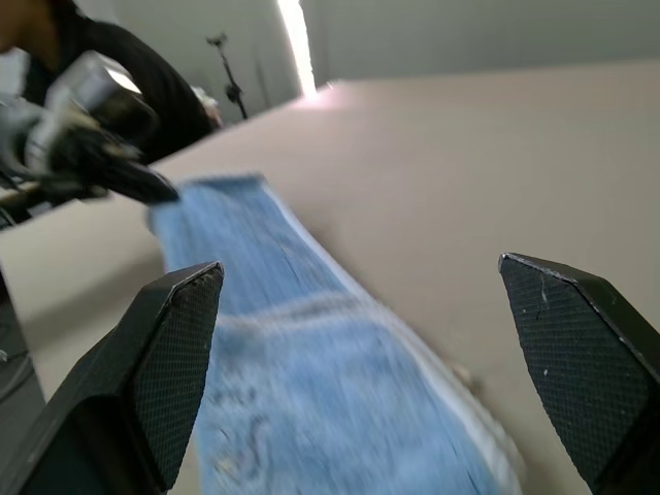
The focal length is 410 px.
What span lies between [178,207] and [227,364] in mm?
164

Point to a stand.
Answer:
(224,62)

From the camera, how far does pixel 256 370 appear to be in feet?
0.69

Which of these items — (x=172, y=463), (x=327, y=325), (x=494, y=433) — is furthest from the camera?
(x=327, y=325)

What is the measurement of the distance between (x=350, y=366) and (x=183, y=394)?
0.13m

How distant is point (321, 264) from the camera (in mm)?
282

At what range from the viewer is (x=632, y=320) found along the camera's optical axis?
64 mm

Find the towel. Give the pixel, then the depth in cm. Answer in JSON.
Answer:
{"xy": [300, 372], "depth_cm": 20.3}

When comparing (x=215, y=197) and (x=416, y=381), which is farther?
(x=215, y=197)

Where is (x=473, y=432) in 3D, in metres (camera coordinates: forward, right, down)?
(0.151, 0.056, 0.069)

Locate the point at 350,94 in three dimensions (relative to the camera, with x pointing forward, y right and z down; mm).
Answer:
(776, 48, -292)

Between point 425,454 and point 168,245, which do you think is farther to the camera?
point 168,245

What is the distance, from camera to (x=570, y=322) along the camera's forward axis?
2.91 inches

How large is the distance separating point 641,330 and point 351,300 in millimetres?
181

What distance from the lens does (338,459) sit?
0.16 metres

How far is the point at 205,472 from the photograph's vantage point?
0.568 ft

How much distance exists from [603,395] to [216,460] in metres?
0.16

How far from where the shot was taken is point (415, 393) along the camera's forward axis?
0.576 ft

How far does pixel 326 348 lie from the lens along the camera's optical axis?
0.694ft
